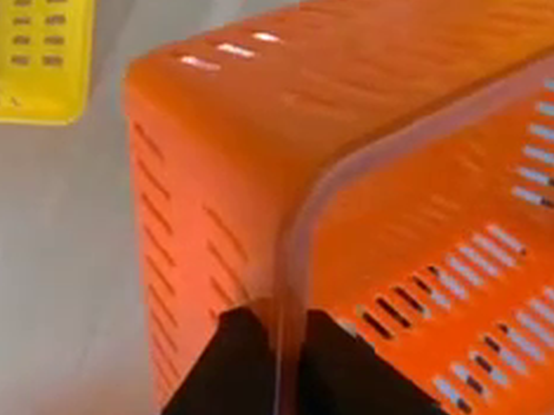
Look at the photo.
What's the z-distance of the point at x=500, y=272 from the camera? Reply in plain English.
Approximately 23.4 centimetres.

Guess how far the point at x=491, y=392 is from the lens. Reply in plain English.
Maybe 20.8 centimetres.

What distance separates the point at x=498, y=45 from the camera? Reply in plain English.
Depth: 12.3 centimetres.

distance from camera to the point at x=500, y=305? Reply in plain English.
It's 22.6 centimetres away.

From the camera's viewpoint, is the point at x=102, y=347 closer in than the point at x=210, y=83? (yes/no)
No.

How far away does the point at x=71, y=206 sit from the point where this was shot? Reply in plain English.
Roughly 31.3 centimetres.

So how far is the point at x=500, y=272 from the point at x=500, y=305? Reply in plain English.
About 1.2 centimetres, straight-line.

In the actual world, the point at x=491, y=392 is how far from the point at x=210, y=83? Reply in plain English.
Approximately 13.4 centimetres.

